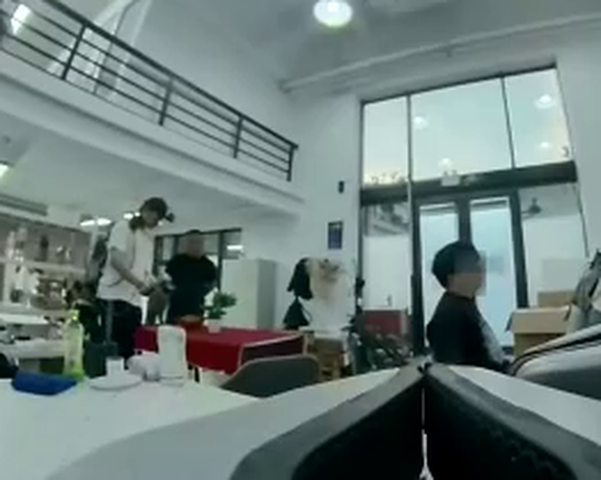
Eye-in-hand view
Q1. Checking: how far is the point at (x=453, y=37) from my camera right now?
A1. 4.57 m

Q2. Which is the more distant of the point at (x=271, y=334) and the point at (x=386, y=10)?
A2. The point at (x=386, y=10)

Q3. So how much further back is the point at (x=319, y=95) than the point at (x=443, y=120), then?
A3. 1.23 m

Q4. How far away from the viewer does the point at (x=141, y=5) sit?
A4. 4.49 m

Q5. So how far is the point at (x=283, y=189) from the point at (x=453, y=37)?
A5. 3.75 m

Q6. How far does the camera sit from the point at (x=283, y=189)?
A6. 5.89 m

